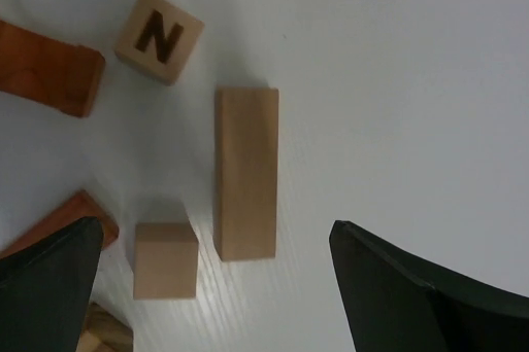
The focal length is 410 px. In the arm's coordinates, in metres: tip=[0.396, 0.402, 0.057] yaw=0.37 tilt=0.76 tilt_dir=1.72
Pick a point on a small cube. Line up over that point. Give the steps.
Small cube: pixel (165, 246)
Where the gripper would land: (186, 198)
Error right in the picture: about -0.014 m
Error up in the picture: about -0.017 m
Picture right, in the arm's axes = (cos(yaw), sin(yaw)) = (cos(0.37), sin(0.37)) = (0.932, 0.362)
Picture up, in the arm's axes = (-sin(yaw), cos(yaw)) = (-0.362, 0.932)
Move = error right * picture right + error up * picture up = -0.014 * (0.932, 0.362) + (-0.017) * (-0.362, 0.932) = (-0.007, -0.021) m
Target = tip + move = (0.396, 0.402) + (-0.007, -0.021) = (0.389, 0.381) m
Length of the move = sqrt((-0.007)^2 + (-0.021)^2) = 0.022 m
Lined up before moving (within 0.02 m)? 0.022 >= 0.02, so no
